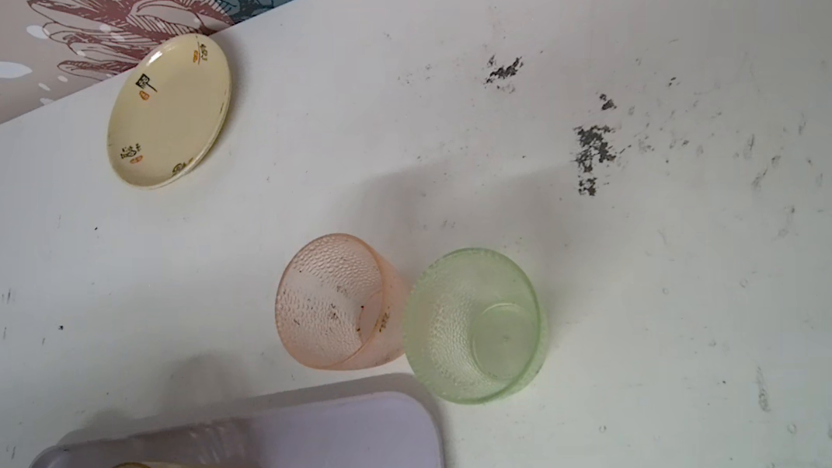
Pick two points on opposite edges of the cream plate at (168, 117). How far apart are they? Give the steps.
Real span ≈ 15.0 cm
Edges: (133, 185), (207, 37)
Apparent span = √((207 - 133)² + (185 - 37)²) = 165 px
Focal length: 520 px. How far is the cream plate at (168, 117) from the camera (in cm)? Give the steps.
Distance = focal length × real span / apparent span = 520 × 15.0 / 165 = 47.3 cm
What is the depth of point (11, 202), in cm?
58.3
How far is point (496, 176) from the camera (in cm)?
36.7
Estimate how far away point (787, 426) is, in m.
0.268
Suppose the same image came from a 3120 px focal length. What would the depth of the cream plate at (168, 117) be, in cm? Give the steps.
Distance = focal length × real span / apparent span = 3120 × 15.0 / 165 = 283.6 cm
